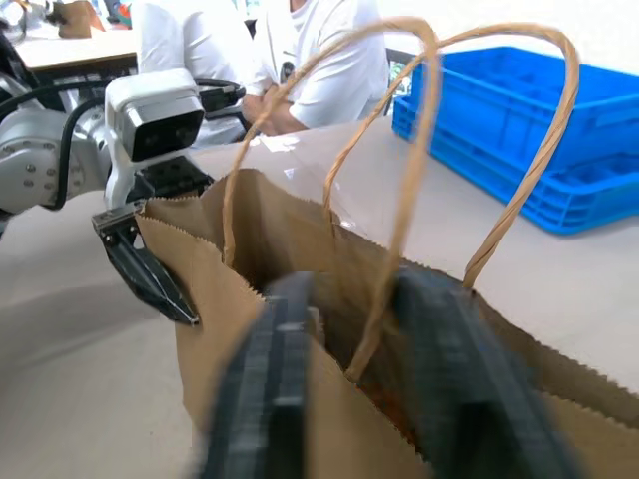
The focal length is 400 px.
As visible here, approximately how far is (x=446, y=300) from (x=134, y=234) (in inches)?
8.04

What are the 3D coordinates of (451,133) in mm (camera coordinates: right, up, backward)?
(188, 147, -534)

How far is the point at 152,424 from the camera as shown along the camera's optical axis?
0.843 feet

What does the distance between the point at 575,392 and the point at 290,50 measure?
0.958 m

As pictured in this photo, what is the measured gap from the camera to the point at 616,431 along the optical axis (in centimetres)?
7.4

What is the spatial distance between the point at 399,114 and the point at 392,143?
0.179 ft

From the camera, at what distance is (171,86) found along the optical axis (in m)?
0.211

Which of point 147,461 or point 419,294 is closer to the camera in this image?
point 419,294

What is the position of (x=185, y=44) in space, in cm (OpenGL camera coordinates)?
(-37.4, 57.3, -113.4)

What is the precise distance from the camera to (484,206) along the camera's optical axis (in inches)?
18.26

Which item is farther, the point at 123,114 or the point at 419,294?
the point at 123,114

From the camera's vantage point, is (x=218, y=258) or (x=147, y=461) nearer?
(x=218, y=258)

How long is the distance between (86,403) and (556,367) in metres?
0.290

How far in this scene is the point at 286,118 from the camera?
89.4 cm

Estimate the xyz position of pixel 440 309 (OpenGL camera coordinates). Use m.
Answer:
(0.024, -0.013, -0.074)

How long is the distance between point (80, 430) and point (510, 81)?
664 mm

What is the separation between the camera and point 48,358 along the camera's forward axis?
0.301 meters

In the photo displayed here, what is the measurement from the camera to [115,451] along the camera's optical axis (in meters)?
0.244

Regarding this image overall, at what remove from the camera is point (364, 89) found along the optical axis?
2.876ft

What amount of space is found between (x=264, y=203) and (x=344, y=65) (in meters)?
0.746

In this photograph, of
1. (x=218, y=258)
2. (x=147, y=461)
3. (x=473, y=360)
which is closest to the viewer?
(x=473, y=360)

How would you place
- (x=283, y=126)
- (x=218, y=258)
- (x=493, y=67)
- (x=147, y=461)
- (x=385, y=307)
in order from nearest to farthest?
(x=385, y=307), (x=218, y=258), (x=147, y=461), (x=493, y=67), (x=283, y=126)

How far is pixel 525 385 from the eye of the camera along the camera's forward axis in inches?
2.41
